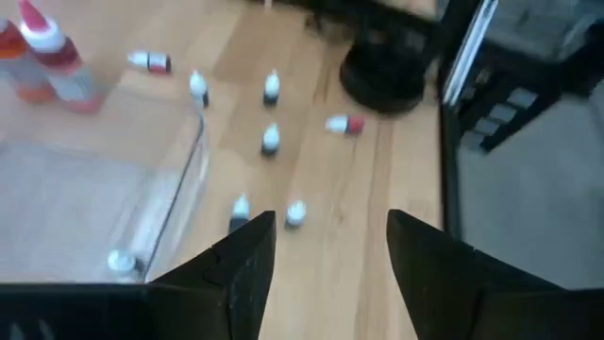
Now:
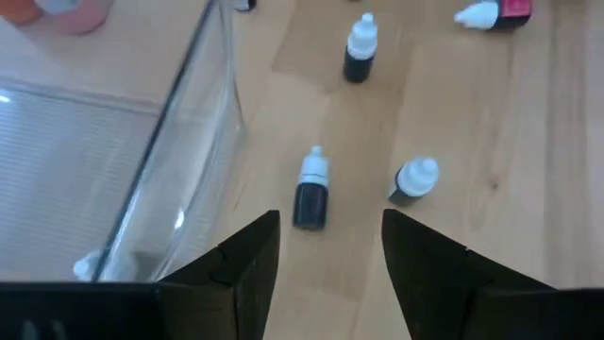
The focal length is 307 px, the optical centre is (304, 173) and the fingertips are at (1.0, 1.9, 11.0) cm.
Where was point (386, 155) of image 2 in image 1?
[283, 202]
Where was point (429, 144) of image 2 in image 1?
[307, 196]
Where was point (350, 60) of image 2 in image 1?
[264, 149]
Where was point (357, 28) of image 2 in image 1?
[268, 134]
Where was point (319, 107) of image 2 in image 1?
[246, 172]
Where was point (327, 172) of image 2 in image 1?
[248, 212]
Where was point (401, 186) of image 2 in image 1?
[288, 218]
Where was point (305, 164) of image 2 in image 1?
[235, 207]
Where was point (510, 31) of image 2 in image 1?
[355, 135]
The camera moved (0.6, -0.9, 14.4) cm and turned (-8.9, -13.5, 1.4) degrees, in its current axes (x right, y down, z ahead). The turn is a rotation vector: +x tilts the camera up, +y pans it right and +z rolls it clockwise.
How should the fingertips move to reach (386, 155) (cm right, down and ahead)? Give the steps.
In image 1: (283, 202)
Lens distortion: small
With the camera's turn undone = (283, 202) rotated by (8.9, 13.5, -1.4) degrees = (356, 154)
Shift in x = 356 - 386 = -30 px
Pixels from centre = 356 - 304 = 52 px
Depth = (focal length * move right - pixels from centre * move ahead) / shift = (307 * 0.6 - 52 * 14.4) / (-30) = (184.2 - 748.8) / (-30) = -564.6 / (-30) = 18.8 cm
Right of the camera = (x - centre x) * depth / focal length = (386 - 304) * 18.8 / 307 = 5.0 cm
Down from the camera = (y - centre y) * depth / focal length = (155 - 173) * 18.8 / 307 = -1.1 cm
From the fingertips = (right, down, depth) - fingertips = (5.0, -1.1, 18.8) - (1.0, 1.9, 11.0) = (4.0, -3.0, 7.8) cm
Between the fingers? no
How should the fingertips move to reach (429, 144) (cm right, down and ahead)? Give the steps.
In image 1: (307, 196)
Lens distortion: small
With the camera's turn undone = (307, 196) rotated by (8.9, 13.5, -1.4) degrees = (381, 147)
Shift in x = 381 - 429 = -48 px
Pixels from centre = 381 - 304 = 77 px
Depth = (focal length * move right - pixels from centre * move ahead) / shift = (307 * 0.6 - 77 * 14.4) / (-48) = (184.2 - 1108.8) / (-48) = -924.6 / (-48) = 19.3 cm
Right of the camera = (x - centre x) * depth / focal length = (429 - 304) * 19.3 / 307 = 7.9 cm
Down from the camera = (y - centre y) * depth / focal length = (144 - 173) * 19.3 / 307 = -1.8 cm
From the fingertips = (right, down, depth) - fingertips = (7.9, -1.8, 19.3) - (1.0, 1.9, 11.0) = (6.9, -3.7, 8.3) cm
Between the fingers? no
